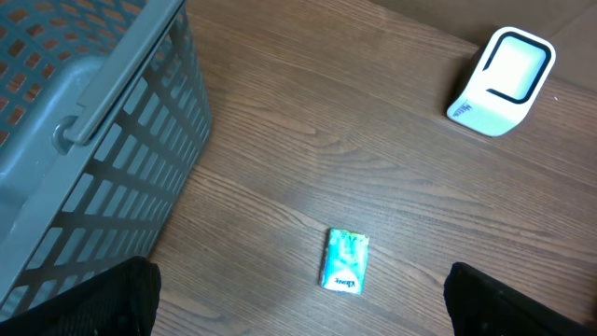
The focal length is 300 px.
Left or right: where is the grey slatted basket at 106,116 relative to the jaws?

Left.

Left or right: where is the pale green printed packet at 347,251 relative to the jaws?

Right.

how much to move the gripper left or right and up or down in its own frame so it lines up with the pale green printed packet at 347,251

Right by 6.1 cm; down by 19.2 cm.

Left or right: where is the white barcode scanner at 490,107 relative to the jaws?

Right.

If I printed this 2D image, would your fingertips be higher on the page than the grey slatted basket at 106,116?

No.

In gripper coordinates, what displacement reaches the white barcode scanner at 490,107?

Right by 26.1 cm; down by 3.3 cm; forward by 33.6 cm.

